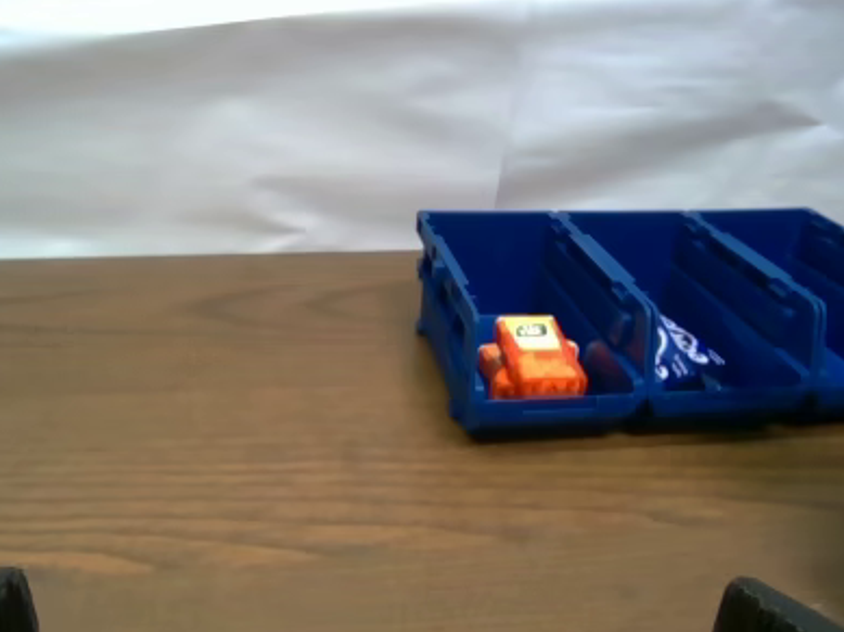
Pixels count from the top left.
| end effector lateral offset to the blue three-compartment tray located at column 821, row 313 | 9 in right |
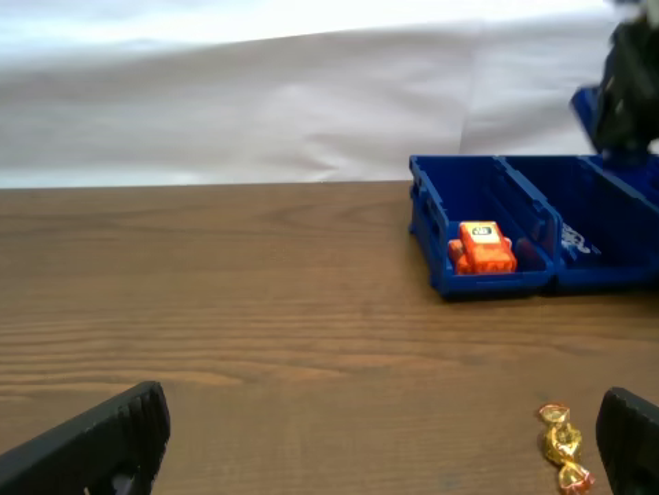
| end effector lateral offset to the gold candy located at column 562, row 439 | 4 in right |
